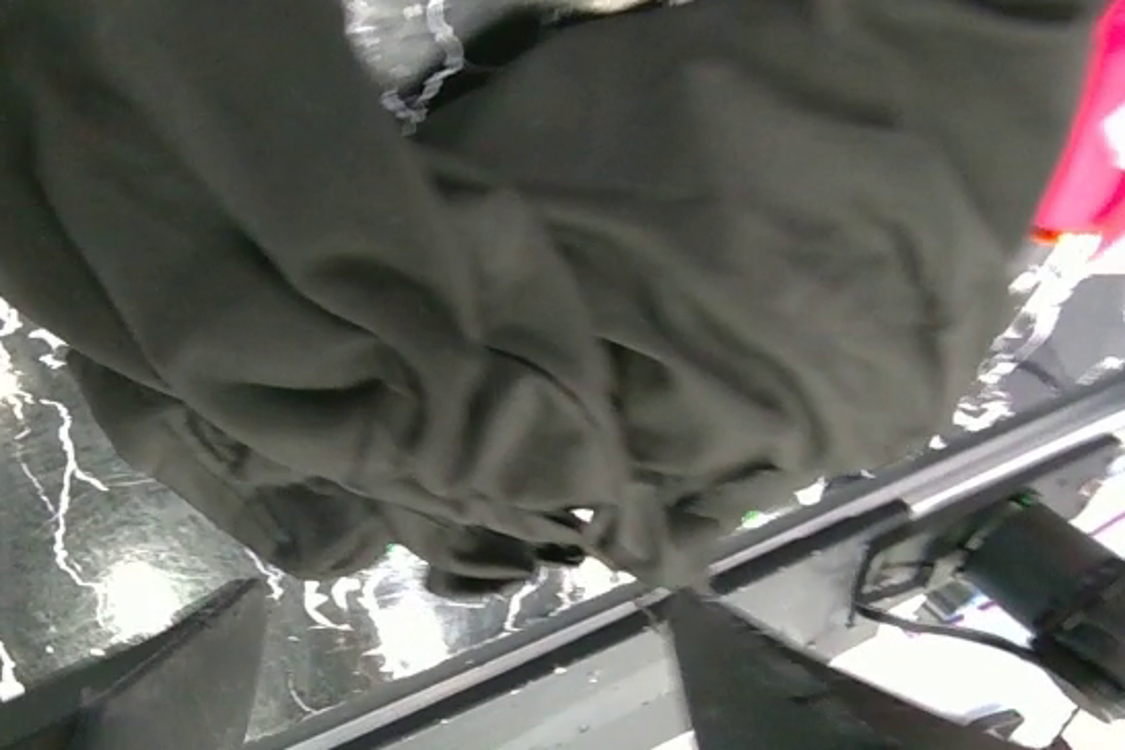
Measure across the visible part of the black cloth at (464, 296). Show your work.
Physical size ≈ 13.1 cm
Endpoints: (464, 95), (464, 575)
Size in pixels = 575 - 95 = 480 px
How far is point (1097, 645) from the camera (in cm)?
40.3
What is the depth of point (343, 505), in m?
0.231
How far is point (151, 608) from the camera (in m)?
0.272
